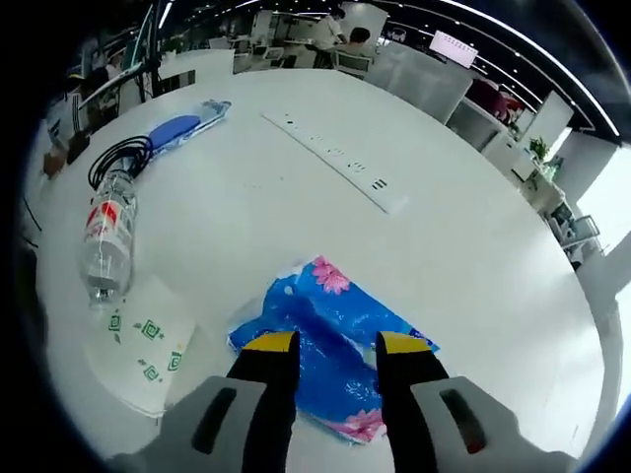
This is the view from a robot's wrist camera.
Along the viewing direction, how far away is the blue tissue pack located at x=335, y=319? [millimeters] Return JSON.
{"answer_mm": 132}
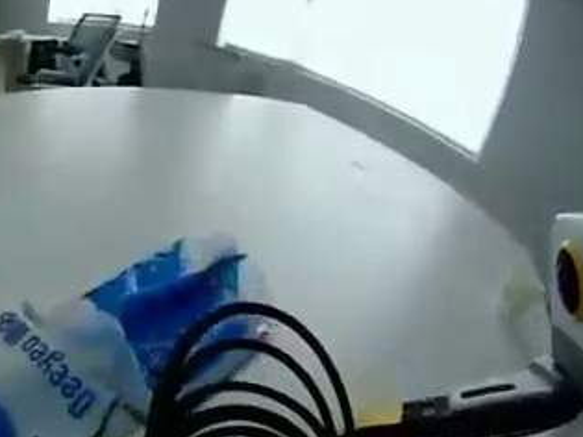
Along the viewing direction, how far away is the white table located at x=152, y=165? [millimeters] Return JSON.
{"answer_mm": 463}
